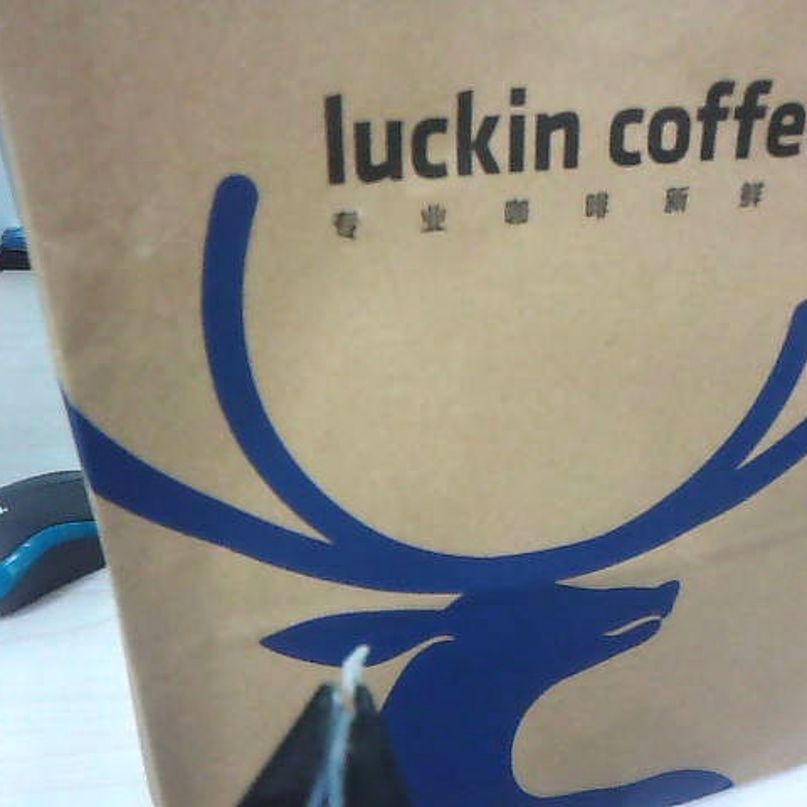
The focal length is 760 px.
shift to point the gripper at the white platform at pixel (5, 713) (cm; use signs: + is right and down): (-14.9, 16.3)
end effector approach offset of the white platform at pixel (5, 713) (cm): 13.0
